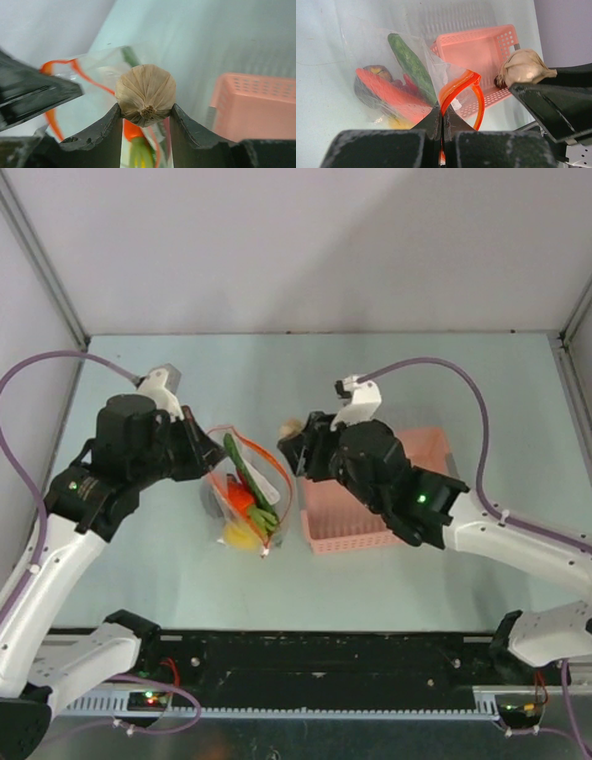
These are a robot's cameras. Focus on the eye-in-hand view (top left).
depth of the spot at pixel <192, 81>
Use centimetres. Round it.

roughly 42 centimetres

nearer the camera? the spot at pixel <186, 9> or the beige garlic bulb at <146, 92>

the beige garlic bulb at <146, 92>

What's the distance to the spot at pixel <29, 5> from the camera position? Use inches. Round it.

roughly 21 inches

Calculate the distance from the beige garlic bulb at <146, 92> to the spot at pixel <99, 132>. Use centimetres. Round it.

roughly 5 centimetres

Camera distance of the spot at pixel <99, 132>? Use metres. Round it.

roughly 0.08 metres

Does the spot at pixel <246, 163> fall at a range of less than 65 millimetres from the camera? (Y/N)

Y

